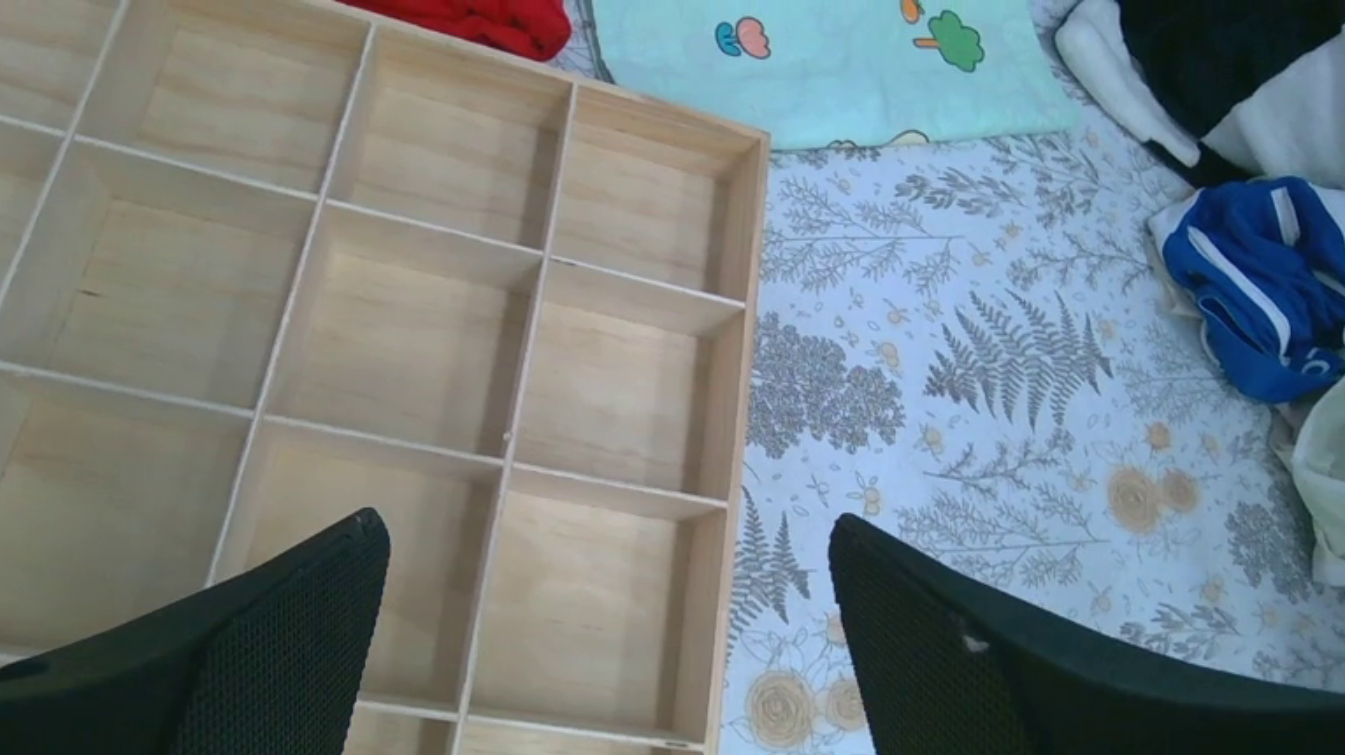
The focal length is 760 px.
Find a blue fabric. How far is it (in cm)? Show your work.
Pixel: (1245, 267)
Opposite edges: (1257, 181), (1257, 399)
Span in the image = 399 - 181 = 218 px
Real span ≈ 15.7 cm
Distance = focal length * real span / span in the image = 760 * 15.7 / 218 = 54.7 cm
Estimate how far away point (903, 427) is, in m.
0.463
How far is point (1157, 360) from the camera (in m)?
0.532
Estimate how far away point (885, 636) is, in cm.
11.9
